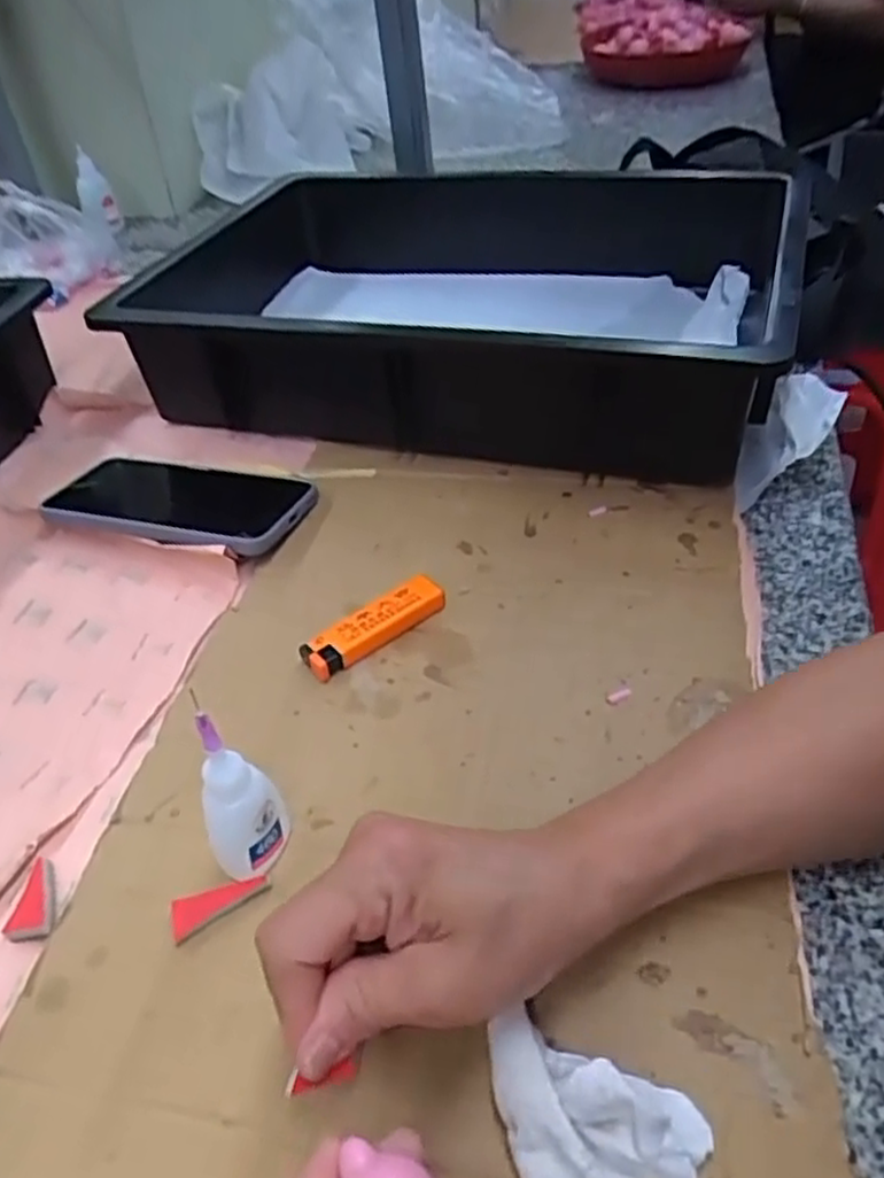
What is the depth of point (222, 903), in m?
0.336
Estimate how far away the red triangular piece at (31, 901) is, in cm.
34.4
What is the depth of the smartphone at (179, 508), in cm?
53.1
